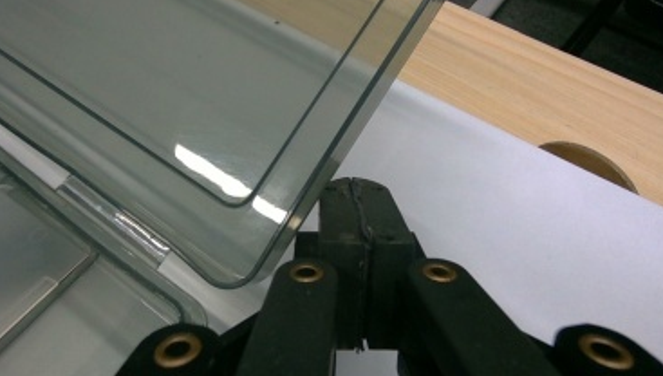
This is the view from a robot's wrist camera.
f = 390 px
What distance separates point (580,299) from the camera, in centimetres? It's roughly 12.1 centimetres from the lens.
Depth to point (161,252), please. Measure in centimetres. Its depth is about 11.5 centimetres.
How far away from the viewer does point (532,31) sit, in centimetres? 125.2 centimetres, roughly.
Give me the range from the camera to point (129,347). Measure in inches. The camera is 4.0 inches from point (129,347).
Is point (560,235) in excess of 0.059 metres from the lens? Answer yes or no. Yes.
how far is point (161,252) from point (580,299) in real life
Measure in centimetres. I'd say 12.7 centimetres.
